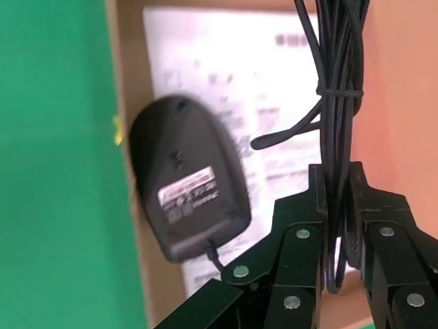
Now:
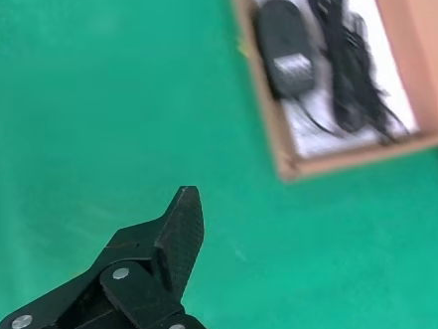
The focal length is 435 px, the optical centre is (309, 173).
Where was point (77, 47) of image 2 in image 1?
out of view
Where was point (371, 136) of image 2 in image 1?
hidden
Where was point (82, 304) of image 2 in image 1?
on the gripper
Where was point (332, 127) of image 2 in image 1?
hidden
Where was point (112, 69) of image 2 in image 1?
out of view
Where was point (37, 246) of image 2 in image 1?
out of view
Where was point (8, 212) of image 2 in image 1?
out of view
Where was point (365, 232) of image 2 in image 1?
out of view
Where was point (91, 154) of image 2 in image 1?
out of view
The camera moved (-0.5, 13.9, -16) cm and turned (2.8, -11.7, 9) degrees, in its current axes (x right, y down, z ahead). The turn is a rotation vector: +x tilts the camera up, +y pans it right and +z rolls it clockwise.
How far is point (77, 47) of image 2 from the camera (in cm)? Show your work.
Match in image 1: out of view, so can't triangulate
Estimated depth ≈ 39.3 cm
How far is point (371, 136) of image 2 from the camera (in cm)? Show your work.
Match in image 1: hidden, so can't triangulate
Estimated depth ≈ 47.1 cm
